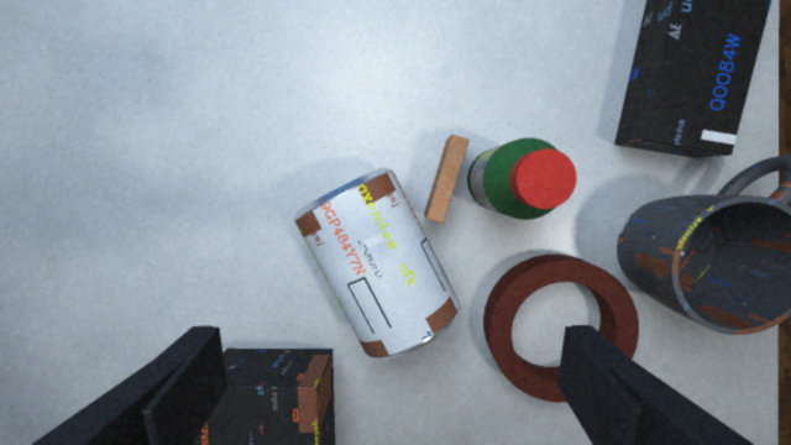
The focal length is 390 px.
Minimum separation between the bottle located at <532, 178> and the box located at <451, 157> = 0.4 inches
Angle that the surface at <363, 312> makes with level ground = 29°
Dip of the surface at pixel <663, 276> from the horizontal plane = 89°
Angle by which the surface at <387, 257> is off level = 18°
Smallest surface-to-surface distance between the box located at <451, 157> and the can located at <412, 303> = 0.2 inches
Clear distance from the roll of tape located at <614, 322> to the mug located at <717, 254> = 0.4 inches
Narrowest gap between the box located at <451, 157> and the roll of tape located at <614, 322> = 2.7 inches
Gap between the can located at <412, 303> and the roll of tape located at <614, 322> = 1.2 inches
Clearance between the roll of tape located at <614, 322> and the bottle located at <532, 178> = 1.7 inches
